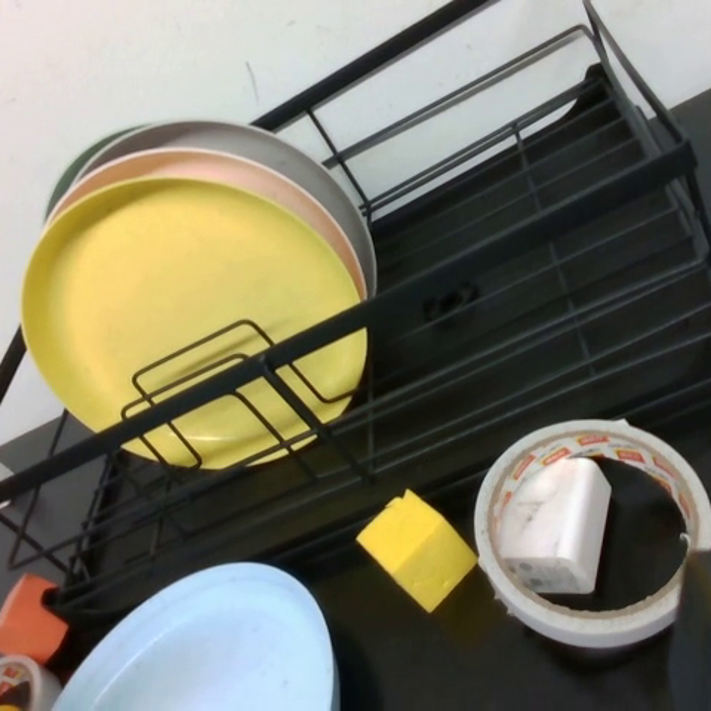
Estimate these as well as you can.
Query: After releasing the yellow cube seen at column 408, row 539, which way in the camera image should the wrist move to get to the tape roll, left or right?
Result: right
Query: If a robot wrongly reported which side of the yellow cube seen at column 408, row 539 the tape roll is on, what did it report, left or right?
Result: left
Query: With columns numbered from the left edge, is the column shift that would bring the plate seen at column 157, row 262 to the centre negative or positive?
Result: positive
